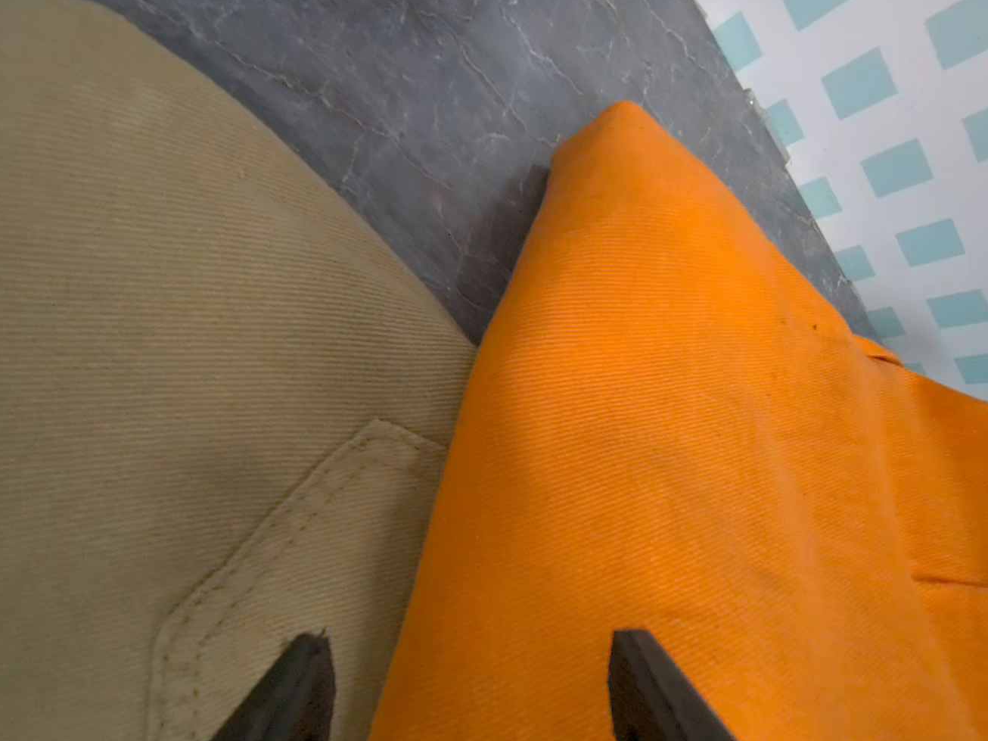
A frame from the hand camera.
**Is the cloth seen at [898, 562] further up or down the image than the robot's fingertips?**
up

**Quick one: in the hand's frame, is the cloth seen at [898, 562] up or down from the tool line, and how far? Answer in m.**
down: 0.075 metres

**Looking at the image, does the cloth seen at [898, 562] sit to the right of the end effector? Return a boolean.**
true

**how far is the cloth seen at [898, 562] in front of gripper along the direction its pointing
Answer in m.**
approx. 0.097 metres

